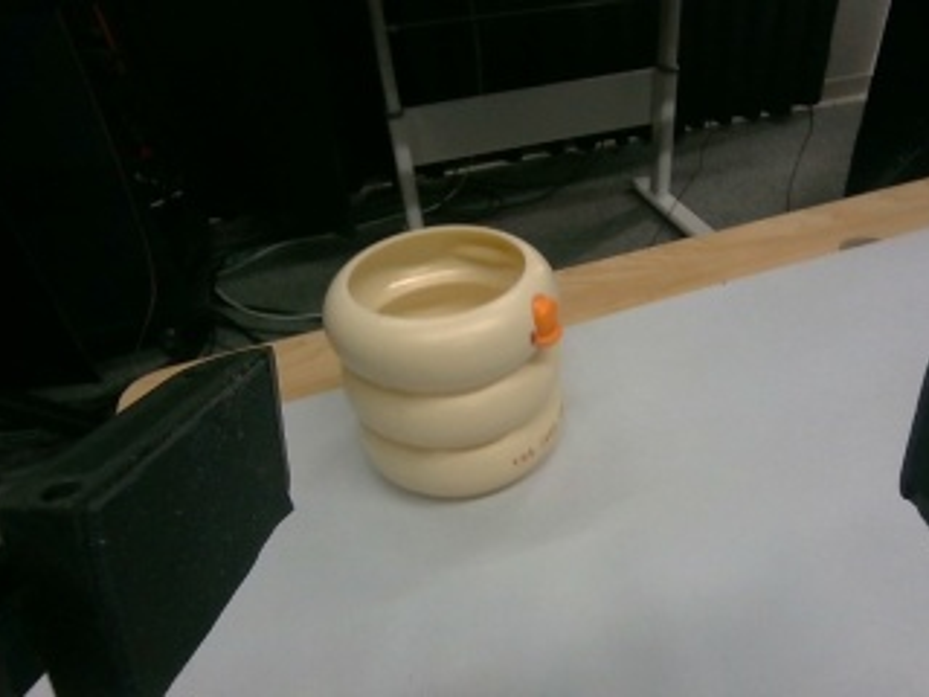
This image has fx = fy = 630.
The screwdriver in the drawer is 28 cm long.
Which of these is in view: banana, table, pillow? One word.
Table

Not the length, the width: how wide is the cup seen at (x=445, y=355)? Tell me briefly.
My estimate is 9.6 cm.

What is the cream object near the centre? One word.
Cup

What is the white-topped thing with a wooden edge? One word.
Table

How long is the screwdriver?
The screwdriver is 28 cm long.

